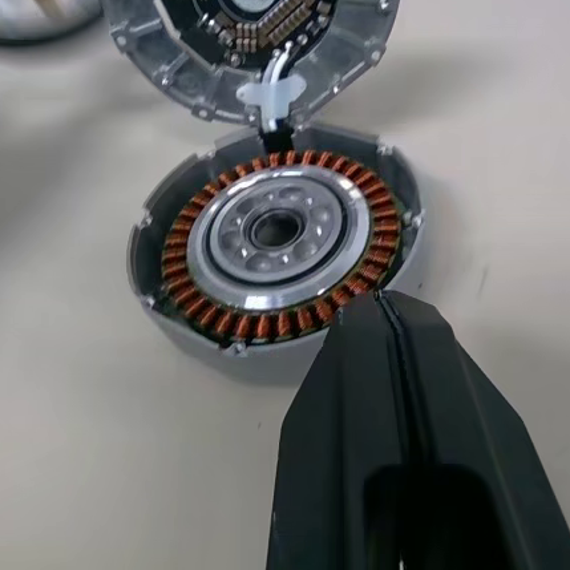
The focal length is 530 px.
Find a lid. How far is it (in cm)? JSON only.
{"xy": [251, 25], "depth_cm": 17.3}
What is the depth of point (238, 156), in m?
0.20
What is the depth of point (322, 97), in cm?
18.2
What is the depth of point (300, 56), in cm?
17.7
